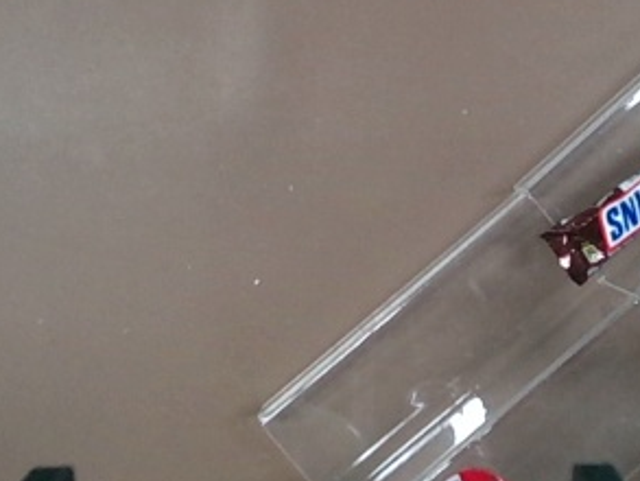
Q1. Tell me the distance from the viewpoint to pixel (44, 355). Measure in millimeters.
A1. approx. 606 mm

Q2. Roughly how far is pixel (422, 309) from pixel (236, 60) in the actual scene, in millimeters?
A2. approx. 211 mm

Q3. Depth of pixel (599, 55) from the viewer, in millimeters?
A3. approx. 579 mm

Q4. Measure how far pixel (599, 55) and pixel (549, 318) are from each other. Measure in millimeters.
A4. approx. 184 mm

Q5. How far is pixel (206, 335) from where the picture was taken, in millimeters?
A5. approx. 598 mm

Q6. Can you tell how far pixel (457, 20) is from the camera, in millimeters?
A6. approx. 582 mm

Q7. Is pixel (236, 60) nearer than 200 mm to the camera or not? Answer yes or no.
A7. no

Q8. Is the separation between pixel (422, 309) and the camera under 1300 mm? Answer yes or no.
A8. yes

